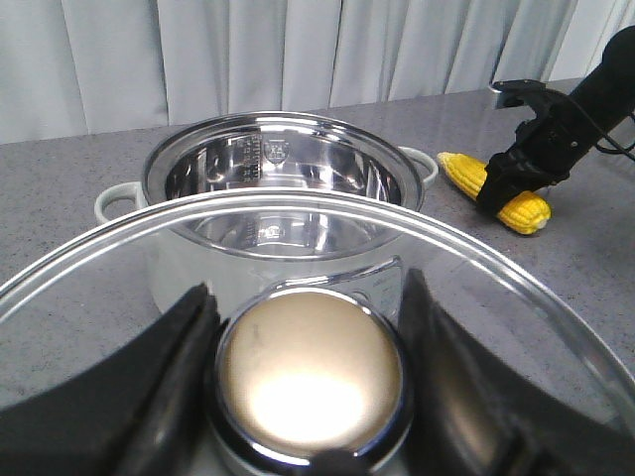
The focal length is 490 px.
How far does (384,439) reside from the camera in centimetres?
8.8

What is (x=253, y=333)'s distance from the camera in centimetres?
10.1

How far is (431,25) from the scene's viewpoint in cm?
87.1

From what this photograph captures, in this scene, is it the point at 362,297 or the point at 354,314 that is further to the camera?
the point at 362,297

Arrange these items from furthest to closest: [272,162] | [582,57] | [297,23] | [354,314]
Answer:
[582,57], [297,23], [272,162], [354,314]

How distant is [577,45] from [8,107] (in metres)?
1.09

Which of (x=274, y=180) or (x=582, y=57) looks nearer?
(x=274, y=180)

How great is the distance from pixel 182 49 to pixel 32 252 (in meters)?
0.35

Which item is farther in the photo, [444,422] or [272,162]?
[272,162]

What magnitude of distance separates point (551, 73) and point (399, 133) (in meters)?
0.51

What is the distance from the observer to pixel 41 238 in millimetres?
524

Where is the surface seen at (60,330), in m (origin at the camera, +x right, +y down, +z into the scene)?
(-0.220, 0.098, 0.418)

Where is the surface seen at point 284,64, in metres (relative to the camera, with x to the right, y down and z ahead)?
(-0.056, -0.248, 0.800)

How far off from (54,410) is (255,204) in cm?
13.5

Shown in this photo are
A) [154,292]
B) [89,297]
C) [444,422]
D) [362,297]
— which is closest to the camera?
[444,422]

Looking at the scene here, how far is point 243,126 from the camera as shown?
494 millimetres

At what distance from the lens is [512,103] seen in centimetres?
56.1

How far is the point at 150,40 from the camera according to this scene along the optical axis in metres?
0.68

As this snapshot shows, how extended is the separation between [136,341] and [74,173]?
0.61 meters

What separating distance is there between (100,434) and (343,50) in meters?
0.83

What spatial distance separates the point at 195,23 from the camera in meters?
0.69

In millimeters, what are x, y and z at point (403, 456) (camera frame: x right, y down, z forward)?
(17, 48, 98)

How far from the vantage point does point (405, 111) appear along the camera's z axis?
0.90 m
